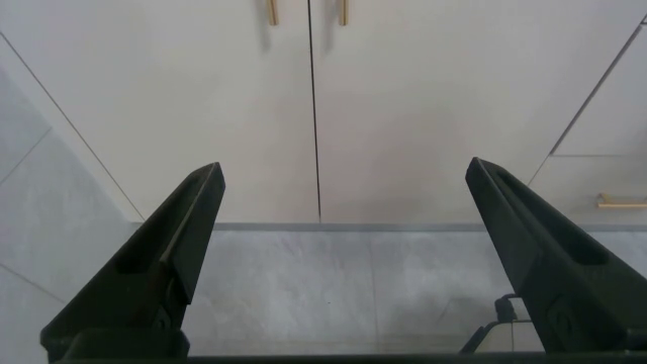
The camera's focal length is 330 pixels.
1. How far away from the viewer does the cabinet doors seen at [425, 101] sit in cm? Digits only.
45.2
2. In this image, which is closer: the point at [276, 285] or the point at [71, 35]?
point at [71, 35]
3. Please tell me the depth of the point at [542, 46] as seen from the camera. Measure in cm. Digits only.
39.0
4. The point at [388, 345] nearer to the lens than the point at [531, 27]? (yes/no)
No.
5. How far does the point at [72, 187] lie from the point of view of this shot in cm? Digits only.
57.1
